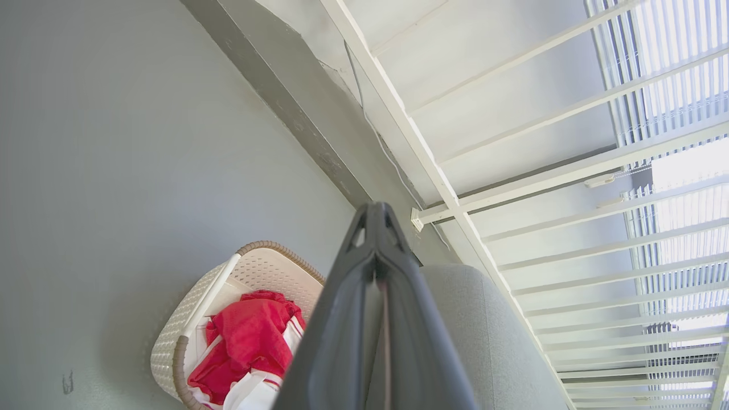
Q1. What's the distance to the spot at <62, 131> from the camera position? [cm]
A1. 36.1 cm

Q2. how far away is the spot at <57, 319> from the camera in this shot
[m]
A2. 0.301 m

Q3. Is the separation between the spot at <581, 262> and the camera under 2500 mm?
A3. Yes

